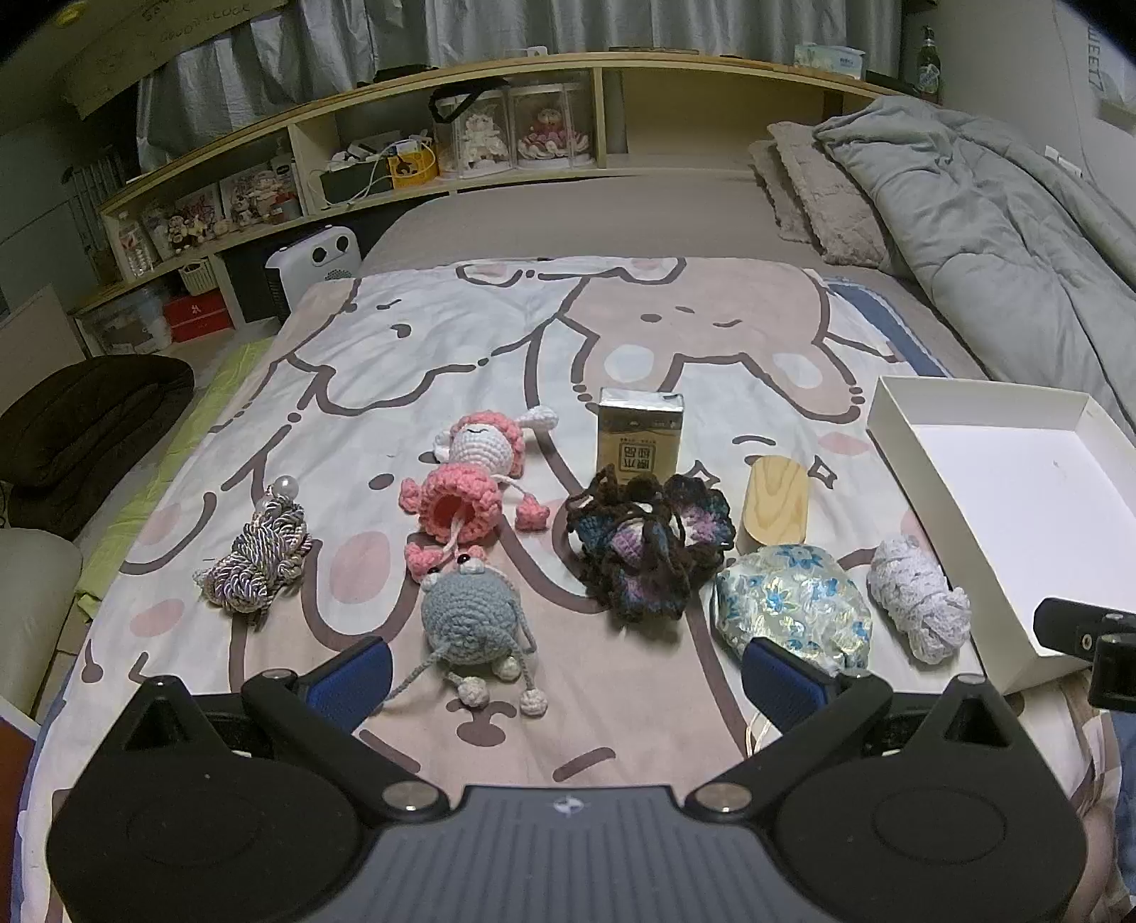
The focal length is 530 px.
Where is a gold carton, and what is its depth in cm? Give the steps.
Location: (640, 424)
Edges: (598, 433), (679, 440)
Apparent size = sqrt((679 - 598)**2 + (440 - 433)**2) = 81 px
Physical size ~ 5.3 cm
Distance from the camera = focal length * physical size / apparent size = 530 * 5.3 / 81 = 34.7 cm
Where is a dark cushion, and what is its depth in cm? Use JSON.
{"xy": [135, 389], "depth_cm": 83.5}
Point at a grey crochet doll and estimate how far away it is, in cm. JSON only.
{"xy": [471, 610], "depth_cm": 25.2}
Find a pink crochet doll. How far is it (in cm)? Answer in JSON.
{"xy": [479, 453], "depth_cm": 35.3}
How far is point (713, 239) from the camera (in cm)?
76.8
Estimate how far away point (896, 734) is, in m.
0.078
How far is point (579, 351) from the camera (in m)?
0.503
